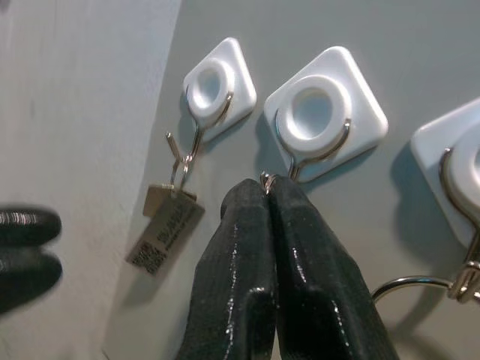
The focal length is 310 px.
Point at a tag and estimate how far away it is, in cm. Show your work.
Position in the image: (178, 214)
Edge pixels: (149, 223), (180, 242)
Size in the image = √((180 − 149)² + (242 − 223)²) = 36 px
True size ≈ 2.0 cm
Depth = focal length × true size ÷ size in the image = 310 × 2.0 ÷ 36 = 17.2 cm
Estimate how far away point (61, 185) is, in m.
0.301
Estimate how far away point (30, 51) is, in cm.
38.2
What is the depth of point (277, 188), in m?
0.089
